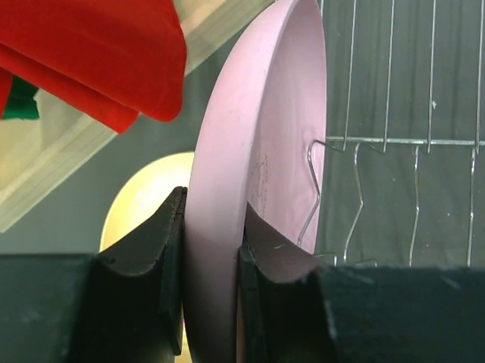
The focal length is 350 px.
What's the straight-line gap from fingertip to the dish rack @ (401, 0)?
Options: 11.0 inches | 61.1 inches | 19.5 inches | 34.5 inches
11.0 inches

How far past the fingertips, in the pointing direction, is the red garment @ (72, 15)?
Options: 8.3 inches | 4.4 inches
4.4 inches

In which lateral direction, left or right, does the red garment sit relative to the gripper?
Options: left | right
left

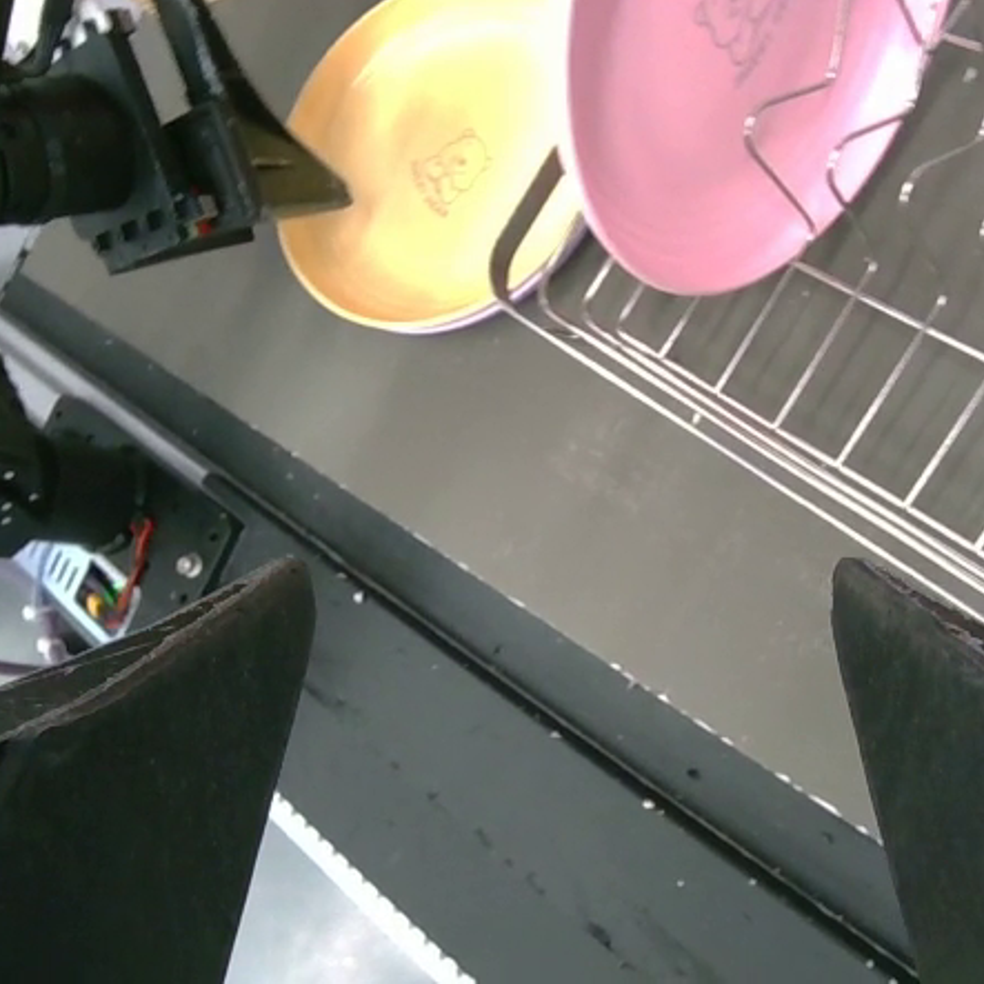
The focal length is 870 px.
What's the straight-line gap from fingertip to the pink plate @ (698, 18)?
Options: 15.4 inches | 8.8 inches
8.8 inches

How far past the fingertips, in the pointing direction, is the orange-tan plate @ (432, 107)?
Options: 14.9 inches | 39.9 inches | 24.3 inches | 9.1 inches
14.9 inches

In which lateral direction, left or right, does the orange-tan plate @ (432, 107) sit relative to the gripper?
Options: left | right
left

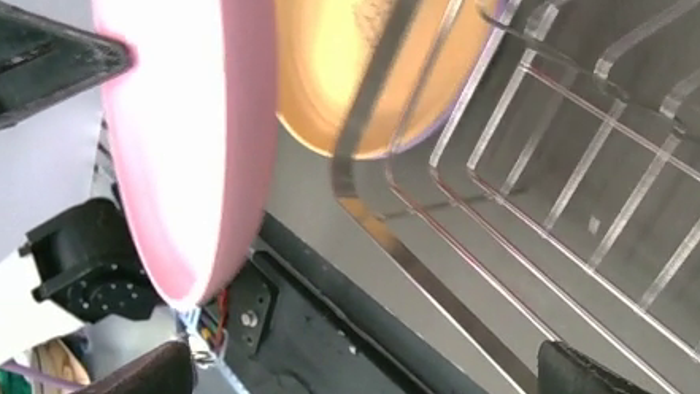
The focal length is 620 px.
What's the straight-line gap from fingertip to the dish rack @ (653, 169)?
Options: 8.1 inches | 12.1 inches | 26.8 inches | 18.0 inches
8.1 inches

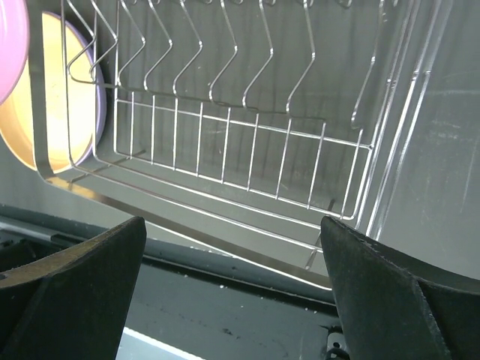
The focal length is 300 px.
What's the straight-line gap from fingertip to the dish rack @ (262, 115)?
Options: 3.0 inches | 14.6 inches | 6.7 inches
6.7 inches

